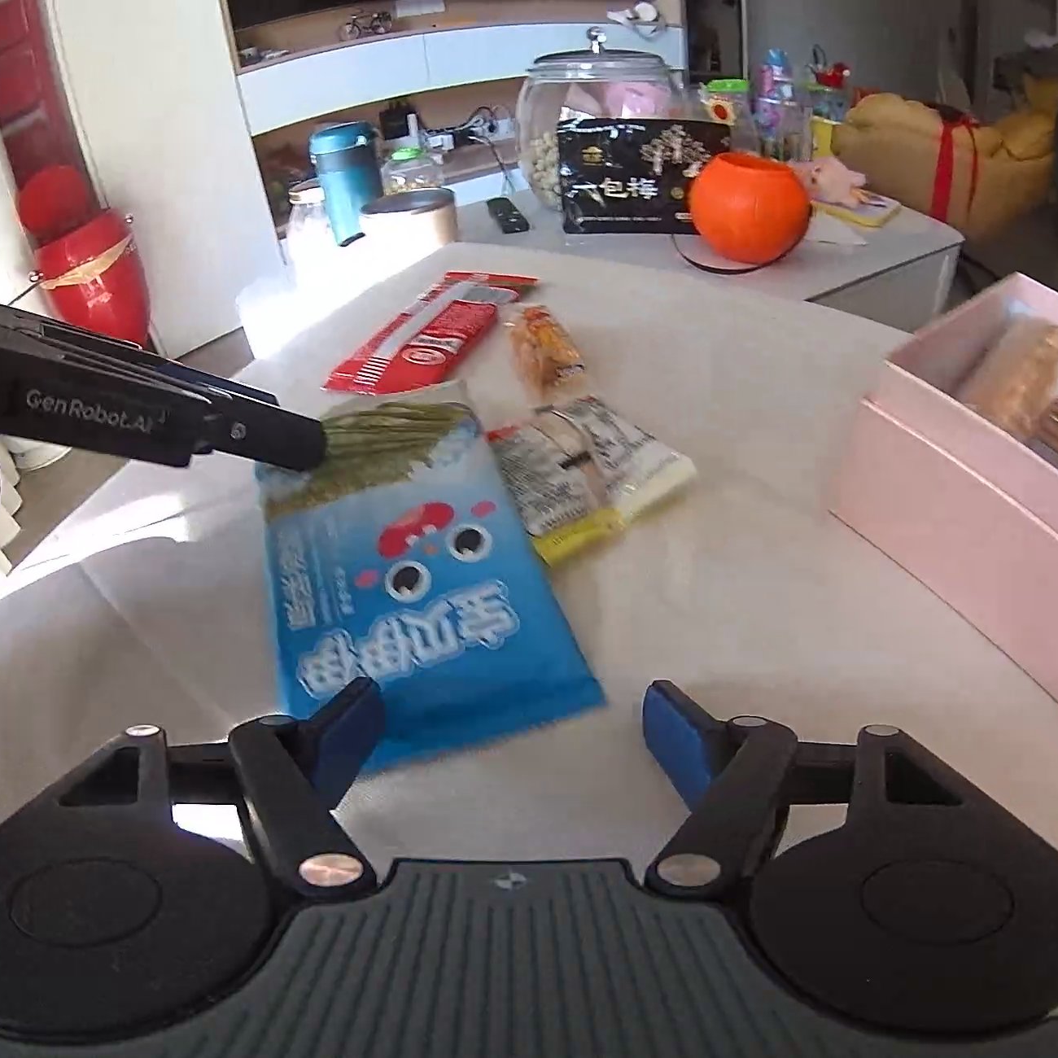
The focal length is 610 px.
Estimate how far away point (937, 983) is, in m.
0.032
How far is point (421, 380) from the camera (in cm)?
27.9
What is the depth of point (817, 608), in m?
0.177
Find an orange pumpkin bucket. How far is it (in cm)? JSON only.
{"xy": [748, 203], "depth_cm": 57.1}
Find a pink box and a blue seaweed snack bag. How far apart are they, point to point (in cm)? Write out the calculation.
Pink box: pixel (1011, 541), depth ≈ 13.6 cm
Blue seaweed snack bag: pixel (404, 570), depth ≈ 18.1 cm
Gap across the image ≈ 18.2 cm
Depth gap = 18.1 - 13.6 = 4.5 cm
Distance = sqrt(gap across the image^2 + depth gap^2) = sqrt(18.2^2 + 4.5^2) = 18.7 cm
